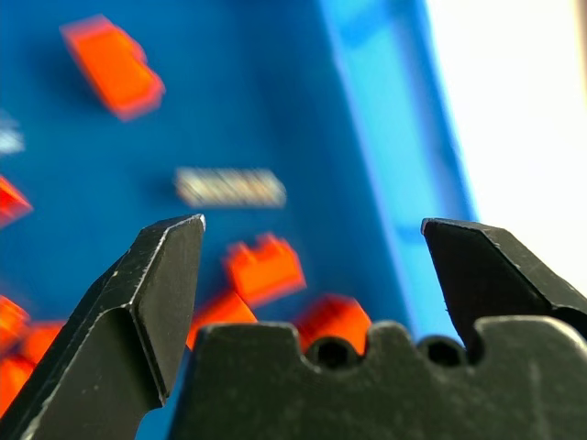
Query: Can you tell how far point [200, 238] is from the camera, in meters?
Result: 0.101 meters.
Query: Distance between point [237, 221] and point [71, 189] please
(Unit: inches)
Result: 2.9 inches.
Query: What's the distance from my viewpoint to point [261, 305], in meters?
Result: 0.182 meters.
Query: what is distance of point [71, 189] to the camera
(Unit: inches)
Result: 6.0 inches.
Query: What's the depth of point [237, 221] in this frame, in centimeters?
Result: 18.0 centimeters.
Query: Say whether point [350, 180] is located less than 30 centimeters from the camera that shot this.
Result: Yes.
